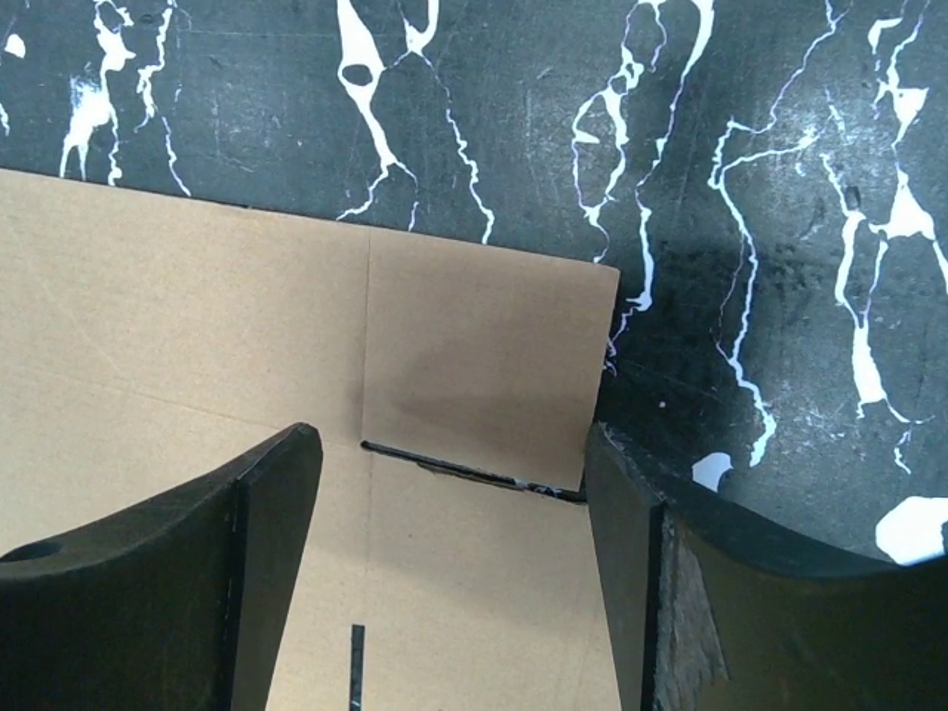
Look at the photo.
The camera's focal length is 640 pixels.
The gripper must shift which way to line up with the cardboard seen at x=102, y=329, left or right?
left
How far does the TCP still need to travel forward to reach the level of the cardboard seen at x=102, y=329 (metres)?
roughly 0.045 m
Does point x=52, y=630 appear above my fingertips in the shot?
no
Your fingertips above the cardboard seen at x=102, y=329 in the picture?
no
